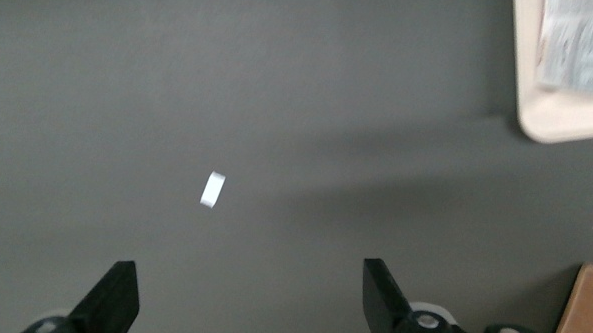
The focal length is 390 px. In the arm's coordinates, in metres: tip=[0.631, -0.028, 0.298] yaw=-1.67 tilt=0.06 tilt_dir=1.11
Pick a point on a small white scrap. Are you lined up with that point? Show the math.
Small white scrap: pixel (213, 190)
Where the gripper would land: (277, 146)
Error right in the picture ≈ -0.078 m
Error up in the picture ≈ -0.054 m
Picture right, in the arm's axes = (cos(yaw), sin(yaw)) = (cos(-1.67), sin(-1.67)) = (-0.099, -0.995)
Picture up, in the arm's axes = (-sin(yaw), cos(yaw)) = (0.995, -0.099)
Move = error right * picture right + error up * picture up = -0.078 * (-0.099, -0.995) + (-0.054) * (0.995, -0.099) = (-0.046, 0.083) m
Target = tip + move = (0.631, -0.028) + (-0.046, 0.083) = (0.585, 0.055) m
Distance to move = sqrt((-0.046)^2 + 0.083^2) = 0.095 m
Lined up (within 0.02 m)? 0.095 >= 0.02, so no
